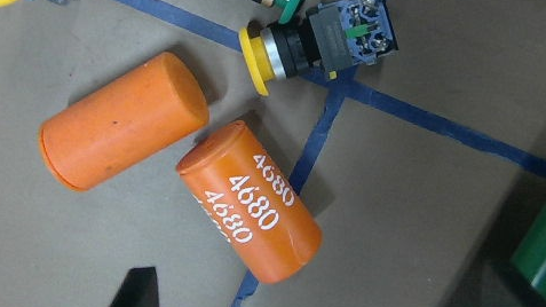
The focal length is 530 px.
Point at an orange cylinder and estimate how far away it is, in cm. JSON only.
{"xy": [231, 175], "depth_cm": 27.6}
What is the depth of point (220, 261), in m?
0.336
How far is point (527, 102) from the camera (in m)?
0.305
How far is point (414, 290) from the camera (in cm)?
33.4
